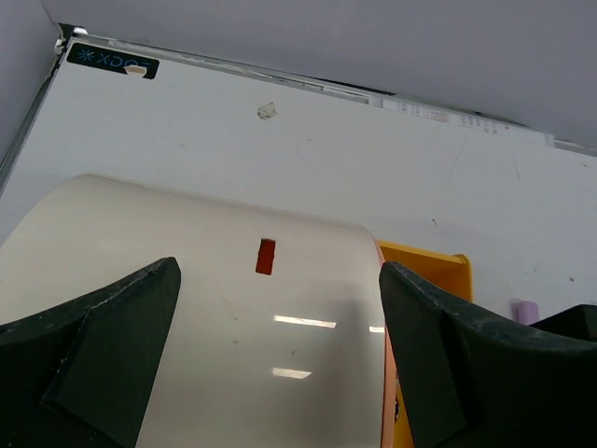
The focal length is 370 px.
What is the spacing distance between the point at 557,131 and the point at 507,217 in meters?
0.22

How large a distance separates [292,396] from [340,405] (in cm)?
1.9

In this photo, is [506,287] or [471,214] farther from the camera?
[471,214]

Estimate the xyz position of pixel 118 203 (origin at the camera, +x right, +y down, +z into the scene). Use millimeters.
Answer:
(-79, -11, 167)

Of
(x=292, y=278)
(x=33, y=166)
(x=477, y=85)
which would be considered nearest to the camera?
(x=292, y=278)

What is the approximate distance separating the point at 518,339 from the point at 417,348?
0.04m

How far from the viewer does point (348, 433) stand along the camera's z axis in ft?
0.45

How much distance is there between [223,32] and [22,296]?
45.2 centimetres

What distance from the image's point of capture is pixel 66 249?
148 millimetres

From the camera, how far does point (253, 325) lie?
144 mm

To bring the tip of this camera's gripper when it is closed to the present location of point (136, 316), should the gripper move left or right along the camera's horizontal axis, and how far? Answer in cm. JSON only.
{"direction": "left", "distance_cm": 4.2}

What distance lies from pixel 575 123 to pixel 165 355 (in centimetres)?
70.2

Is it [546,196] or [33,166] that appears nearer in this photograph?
[33,166]

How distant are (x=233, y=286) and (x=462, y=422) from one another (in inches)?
3.80

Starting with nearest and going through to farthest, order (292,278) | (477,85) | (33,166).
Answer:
(292,278) < (33,166) < (477,85)

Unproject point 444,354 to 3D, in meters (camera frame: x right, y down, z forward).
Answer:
(0.037, 0.031, 0.088)

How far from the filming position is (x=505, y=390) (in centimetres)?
6.3

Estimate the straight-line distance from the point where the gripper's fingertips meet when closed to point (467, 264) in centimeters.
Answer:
18.0

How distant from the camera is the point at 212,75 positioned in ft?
1.62

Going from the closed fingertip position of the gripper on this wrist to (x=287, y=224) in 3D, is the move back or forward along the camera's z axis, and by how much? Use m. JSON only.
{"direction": "forward", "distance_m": 0.036}

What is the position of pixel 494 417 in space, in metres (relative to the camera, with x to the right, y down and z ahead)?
(0.039, 0.036, 0.069)

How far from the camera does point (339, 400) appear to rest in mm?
139

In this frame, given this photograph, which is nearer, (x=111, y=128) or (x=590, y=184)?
(x=111, y=128)

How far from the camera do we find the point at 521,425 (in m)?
0.06

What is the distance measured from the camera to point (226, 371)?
0.14m

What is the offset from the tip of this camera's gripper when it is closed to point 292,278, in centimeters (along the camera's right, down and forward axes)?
(0.6, 0.5, 1.0)

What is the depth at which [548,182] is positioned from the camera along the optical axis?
21.43 inches
